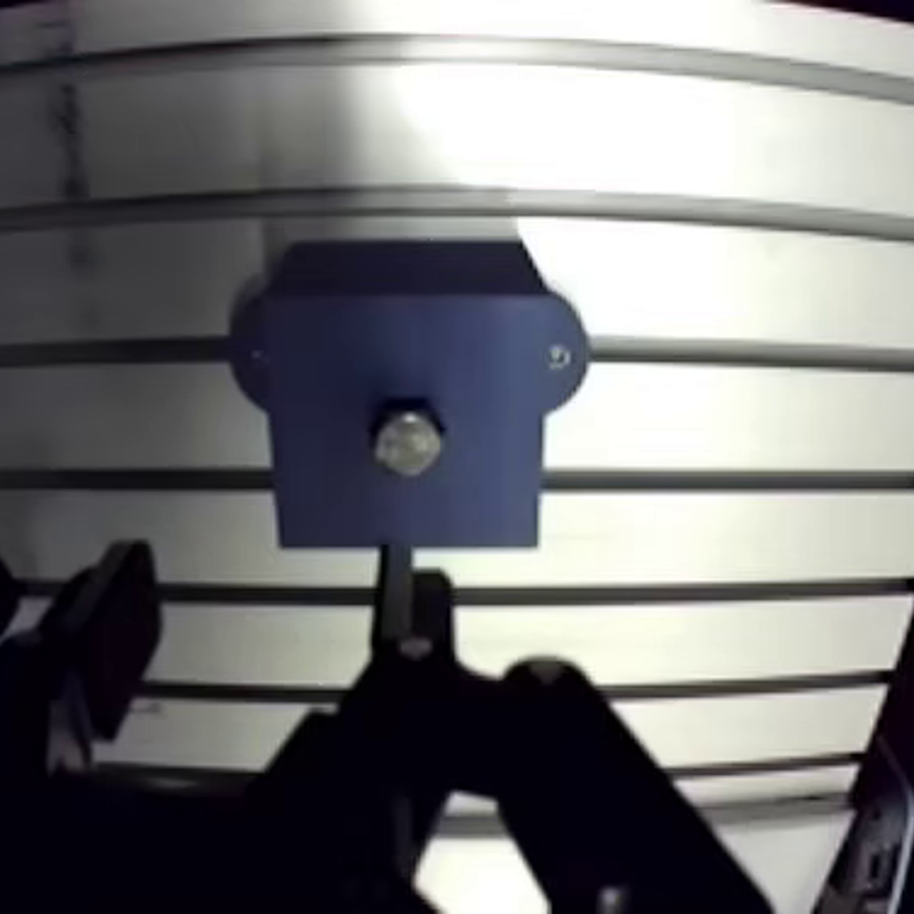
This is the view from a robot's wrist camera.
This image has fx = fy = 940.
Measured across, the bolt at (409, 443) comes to 0.017 m.
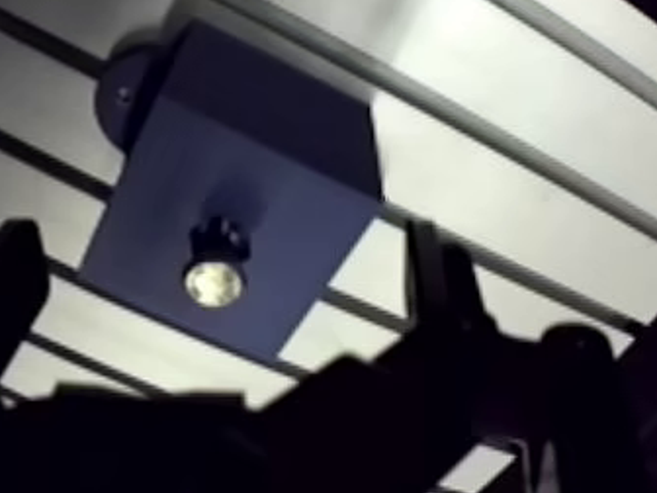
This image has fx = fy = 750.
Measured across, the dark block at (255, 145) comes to 0.073 m.
